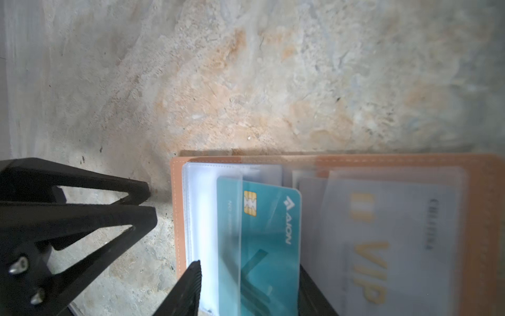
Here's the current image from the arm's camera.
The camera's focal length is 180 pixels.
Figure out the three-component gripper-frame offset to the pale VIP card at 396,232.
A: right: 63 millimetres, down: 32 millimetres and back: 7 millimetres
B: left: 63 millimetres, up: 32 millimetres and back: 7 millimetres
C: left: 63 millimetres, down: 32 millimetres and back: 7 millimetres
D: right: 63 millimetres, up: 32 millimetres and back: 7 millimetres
D
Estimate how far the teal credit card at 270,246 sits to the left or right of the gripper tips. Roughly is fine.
right: 11 millimetres
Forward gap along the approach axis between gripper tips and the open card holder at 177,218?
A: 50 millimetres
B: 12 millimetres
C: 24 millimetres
A
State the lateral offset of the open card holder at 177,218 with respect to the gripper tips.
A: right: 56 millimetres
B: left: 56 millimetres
B
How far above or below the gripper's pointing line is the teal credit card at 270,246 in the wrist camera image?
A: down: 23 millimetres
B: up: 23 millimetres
B
